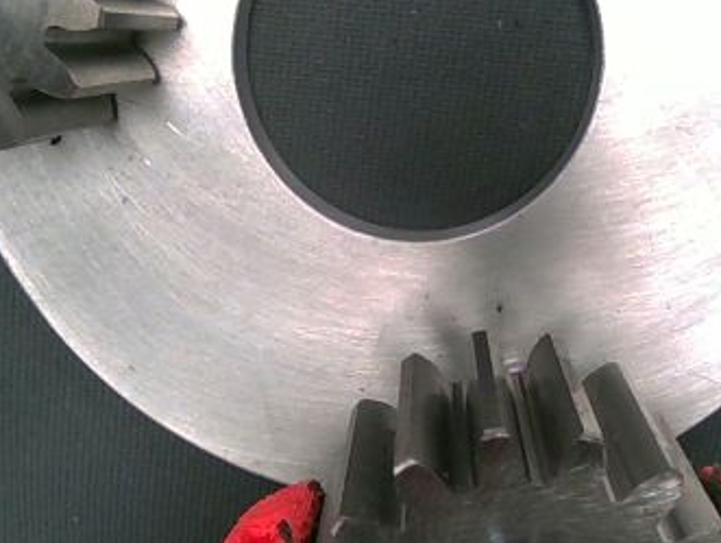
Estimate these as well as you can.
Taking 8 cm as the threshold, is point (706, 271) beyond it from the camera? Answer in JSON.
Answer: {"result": true}
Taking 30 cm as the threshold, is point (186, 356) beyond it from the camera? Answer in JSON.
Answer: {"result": false}
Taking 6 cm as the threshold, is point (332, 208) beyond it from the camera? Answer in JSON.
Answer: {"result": true}
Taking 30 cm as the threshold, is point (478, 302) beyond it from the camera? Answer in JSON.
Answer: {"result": false}
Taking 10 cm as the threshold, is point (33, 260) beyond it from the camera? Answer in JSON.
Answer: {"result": true}
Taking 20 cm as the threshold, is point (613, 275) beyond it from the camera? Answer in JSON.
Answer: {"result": false}
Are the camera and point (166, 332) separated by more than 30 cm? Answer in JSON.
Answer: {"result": false}
